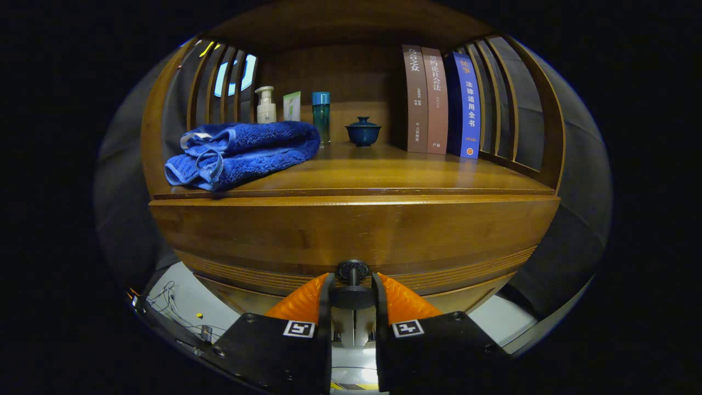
Checking the spot at pixel (333, 154) against the spot at pixel (484, 210), the one with less depth is the spot at pixel (484, 210).
The z-distance from the camera to the black drawer knob near (352, 271) is 13 centimetres.
In this image, the depth of the spot at pixel (416, 153) is roughly 27 centimetres.
The spot at pixel (476, 113) has a depth from the camera of 22 centimetres.
The black drawer knob near (352, 271) lies at a distance from the spot at pixel (318, 250) of about 3 centimetres.
